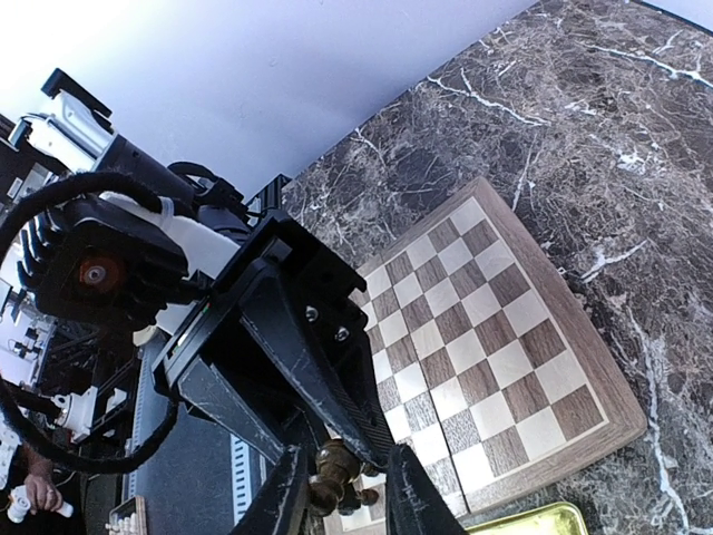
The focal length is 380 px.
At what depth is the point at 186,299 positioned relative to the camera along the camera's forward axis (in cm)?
14.3

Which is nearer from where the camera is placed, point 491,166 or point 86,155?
point 86,155

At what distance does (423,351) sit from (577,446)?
16.0cm

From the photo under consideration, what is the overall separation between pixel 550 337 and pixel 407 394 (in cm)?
13.4

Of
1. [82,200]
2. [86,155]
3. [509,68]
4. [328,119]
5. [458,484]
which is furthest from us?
[328,119]

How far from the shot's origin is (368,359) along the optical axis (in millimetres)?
165

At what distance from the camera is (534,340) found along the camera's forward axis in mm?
267

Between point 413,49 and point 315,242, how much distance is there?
596mm

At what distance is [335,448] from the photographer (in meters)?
0.110

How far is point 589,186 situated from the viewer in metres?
0.321

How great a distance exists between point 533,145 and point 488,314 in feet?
0.734

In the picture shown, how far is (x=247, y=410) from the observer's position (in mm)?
123

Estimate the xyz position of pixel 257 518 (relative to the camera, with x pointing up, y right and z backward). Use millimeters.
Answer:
(-47, -17, -60)

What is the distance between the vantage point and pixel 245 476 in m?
0.425

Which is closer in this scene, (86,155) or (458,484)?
(458,484)

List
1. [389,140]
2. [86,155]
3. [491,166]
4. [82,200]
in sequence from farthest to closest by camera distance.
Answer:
[389,140] → [491,166] → [86,155] → [82,200]

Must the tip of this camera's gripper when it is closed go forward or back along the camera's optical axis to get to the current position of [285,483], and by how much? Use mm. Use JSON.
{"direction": "back", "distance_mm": 21}

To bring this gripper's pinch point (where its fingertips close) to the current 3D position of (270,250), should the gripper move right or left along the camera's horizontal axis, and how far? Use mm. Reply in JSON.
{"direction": "left", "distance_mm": 32}

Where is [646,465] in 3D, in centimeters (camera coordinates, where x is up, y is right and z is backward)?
(-14.0, 21.4, -18.8)

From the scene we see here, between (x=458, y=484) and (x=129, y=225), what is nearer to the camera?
(x=129, y=225)

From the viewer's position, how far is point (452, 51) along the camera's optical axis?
0.607 meters

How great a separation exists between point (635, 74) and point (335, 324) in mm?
466

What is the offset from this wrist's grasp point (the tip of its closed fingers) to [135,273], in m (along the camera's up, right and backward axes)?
(0.050, -0.067, -0.015)

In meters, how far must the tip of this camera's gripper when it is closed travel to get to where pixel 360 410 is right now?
0.039

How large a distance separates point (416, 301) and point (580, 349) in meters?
0.166

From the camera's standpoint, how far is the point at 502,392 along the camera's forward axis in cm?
26.5

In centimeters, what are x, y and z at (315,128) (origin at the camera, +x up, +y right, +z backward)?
(27.3, -6.0, -71.4)
